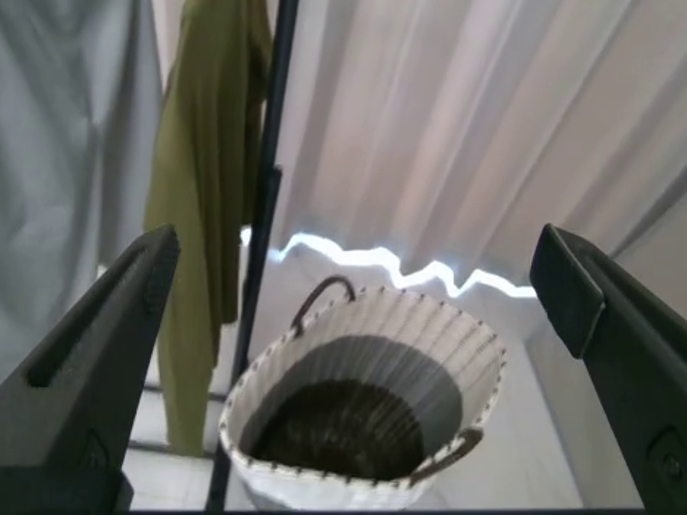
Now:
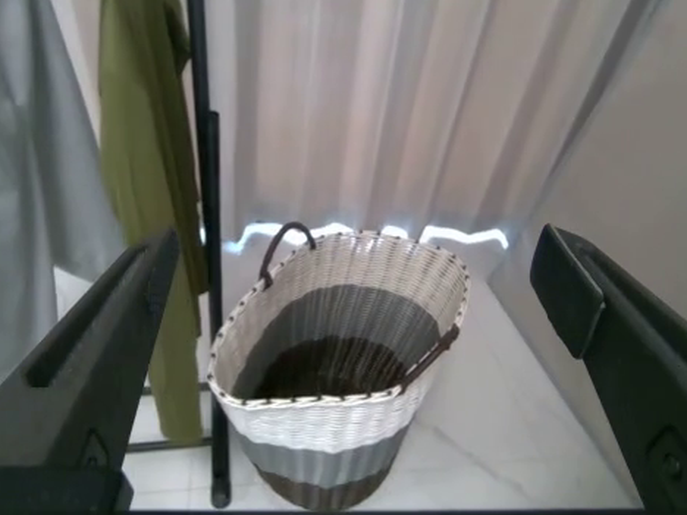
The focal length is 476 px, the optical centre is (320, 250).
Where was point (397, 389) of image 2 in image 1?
[404, 482]
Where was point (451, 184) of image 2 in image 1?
[510, 234]
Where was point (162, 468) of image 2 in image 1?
[162, 473]
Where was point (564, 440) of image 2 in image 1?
out of view
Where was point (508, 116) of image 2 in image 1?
[587, 179]
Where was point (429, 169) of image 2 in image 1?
[490, 216]
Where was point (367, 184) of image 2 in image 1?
[423, 218]
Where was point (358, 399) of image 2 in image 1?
[363, 487]
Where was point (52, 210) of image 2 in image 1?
[103, 221]
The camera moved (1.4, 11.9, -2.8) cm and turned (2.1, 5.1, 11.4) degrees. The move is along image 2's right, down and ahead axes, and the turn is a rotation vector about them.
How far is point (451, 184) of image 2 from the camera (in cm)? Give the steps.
Same point in image 1: (510, 234)
Lens distortion: small
Without the rotation = (510, 234) rotated by (-2.1, -5.1, -11.4) degrees = (457, 220)
Disparity in y = 220 - 184 = 36 px
Pixels from centre = 220 - 250 = -30 px
Depth = (focal length * move down - pixels from centre * move ahead) / disparity = (476 * 11.9 - (-30) * (-2.8)) / 36 = (5664.4 - 84) / 36 = 5580.4 / 36 = 155.0 cm
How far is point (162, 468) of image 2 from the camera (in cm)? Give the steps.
Same point in image 1: (162, 473)
Lens distortion: small
Without the rotation = (162, 473) rotated by (-2.1, -5.1, -11.4) degrees = (162, 535)
Disparity in y = 535 - 468 = 67 px
Pixels from centre = 535 - 250 = 285 px
Depth = (focal length * move down - pixels from centre * move ahead) / disparity = (476 * 11.9 - 285 * (-2.8)) / 67 = (5664.4 - (-798)) / 67 = 6462.4 / 67 = 96.5 cm
